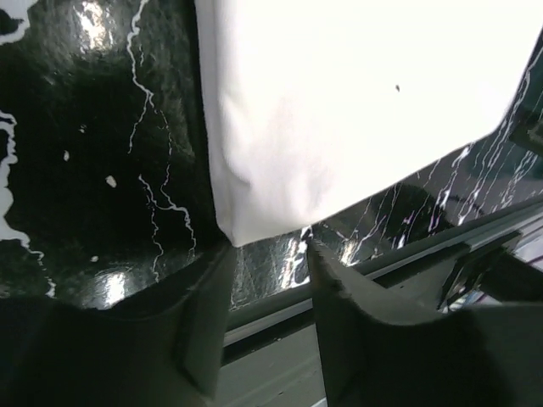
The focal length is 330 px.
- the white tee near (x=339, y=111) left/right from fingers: Right: 2.8 cm.
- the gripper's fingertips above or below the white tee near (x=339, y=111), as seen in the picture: Below.
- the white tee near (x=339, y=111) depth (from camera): 12.7 cm.
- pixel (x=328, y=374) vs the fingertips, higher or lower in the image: Lower.
